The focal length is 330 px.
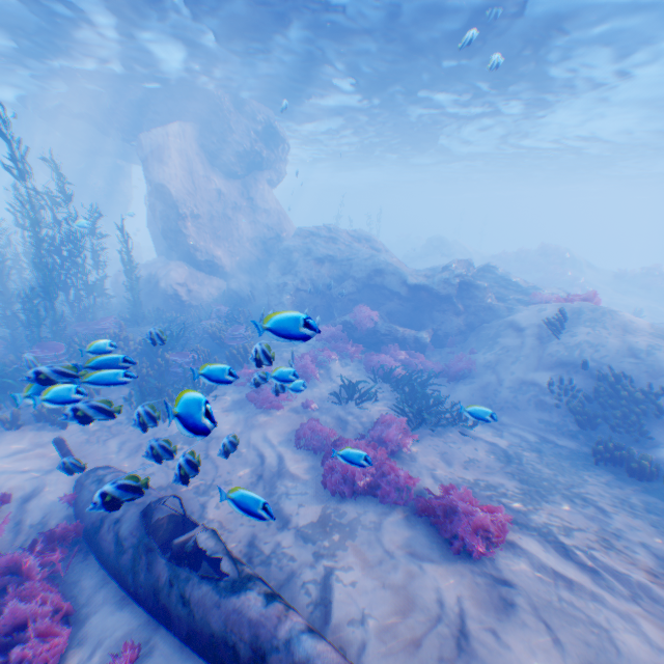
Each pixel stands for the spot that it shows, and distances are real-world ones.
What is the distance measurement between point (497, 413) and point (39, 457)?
13091 millimetres

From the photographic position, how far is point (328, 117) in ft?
76.9

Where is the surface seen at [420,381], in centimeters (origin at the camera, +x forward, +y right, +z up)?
(1277, 341, -189)

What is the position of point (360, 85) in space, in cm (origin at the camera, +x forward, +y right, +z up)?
(1764, 152, 1309)

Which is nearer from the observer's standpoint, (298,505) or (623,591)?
(623,591)

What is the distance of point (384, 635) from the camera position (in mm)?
4090

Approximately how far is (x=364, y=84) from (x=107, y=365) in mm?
19176

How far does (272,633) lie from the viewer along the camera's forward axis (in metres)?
3.91

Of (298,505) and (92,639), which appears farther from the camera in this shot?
(298,505)

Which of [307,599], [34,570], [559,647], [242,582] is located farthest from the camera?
[34,570]

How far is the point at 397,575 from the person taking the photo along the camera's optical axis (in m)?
5.04

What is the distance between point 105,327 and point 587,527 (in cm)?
1552

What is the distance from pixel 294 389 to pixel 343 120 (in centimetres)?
2355

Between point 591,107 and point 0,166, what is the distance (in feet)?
250

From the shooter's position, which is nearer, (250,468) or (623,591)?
(623,591)

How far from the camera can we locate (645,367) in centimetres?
980

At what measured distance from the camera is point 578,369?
424 inches

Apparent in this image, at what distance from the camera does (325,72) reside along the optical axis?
16188 mm

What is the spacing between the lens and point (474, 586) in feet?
15.3

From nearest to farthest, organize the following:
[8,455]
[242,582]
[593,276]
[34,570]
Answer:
[242,582], [34,570], [8,455], [593,276]

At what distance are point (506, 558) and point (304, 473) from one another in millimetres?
4532

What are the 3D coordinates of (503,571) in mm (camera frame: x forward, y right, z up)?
(4875, 2521, -3512)

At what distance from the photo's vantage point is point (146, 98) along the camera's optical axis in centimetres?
1922
